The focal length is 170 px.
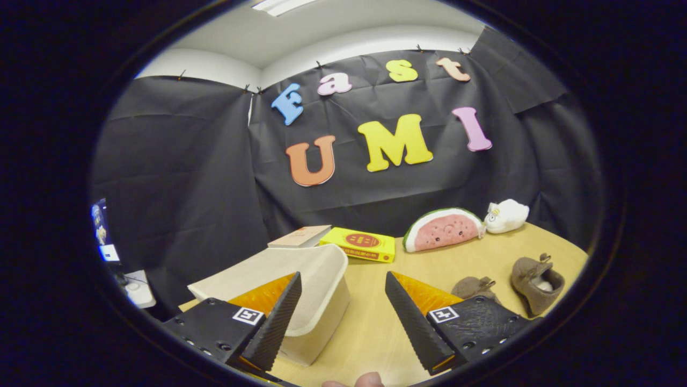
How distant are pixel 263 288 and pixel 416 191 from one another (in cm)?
85.0

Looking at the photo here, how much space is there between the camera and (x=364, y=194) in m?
0.918

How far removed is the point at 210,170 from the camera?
757 mm

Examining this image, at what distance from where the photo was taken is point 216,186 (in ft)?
2.606

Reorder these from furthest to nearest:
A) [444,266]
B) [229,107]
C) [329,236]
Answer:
1. [229,107]
2. [329,236]
3. [444,266]

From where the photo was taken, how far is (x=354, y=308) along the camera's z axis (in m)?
0.293

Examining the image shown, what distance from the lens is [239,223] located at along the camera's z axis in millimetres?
892

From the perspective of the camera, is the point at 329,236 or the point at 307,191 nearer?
the point at 329,236

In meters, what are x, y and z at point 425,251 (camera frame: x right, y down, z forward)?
(0.269, 0.219, 0.532)

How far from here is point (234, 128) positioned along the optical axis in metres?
0.910

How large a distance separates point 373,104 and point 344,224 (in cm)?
81.3

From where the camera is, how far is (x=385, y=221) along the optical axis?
89.1 cm

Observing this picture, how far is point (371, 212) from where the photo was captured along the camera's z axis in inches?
35.88

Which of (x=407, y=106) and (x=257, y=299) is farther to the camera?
(x=407, y=106)

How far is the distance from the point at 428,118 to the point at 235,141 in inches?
47.74

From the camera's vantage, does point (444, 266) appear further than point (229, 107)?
No

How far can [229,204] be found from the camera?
2.831ft

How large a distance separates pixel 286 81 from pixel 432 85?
3.462 feet

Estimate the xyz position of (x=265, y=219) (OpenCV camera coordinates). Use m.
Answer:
(-0.558, 0.180, 1.066)

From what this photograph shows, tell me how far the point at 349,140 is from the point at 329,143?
0.125 metres

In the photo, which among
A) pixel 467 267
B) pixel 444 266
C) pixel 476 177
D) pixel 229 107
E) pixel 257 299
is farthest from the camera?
pixel 229 107

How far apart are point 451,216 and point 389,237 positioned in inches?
9.77

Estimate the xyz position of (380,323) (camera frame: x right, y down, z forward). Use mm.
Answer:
(58, 266, 224)
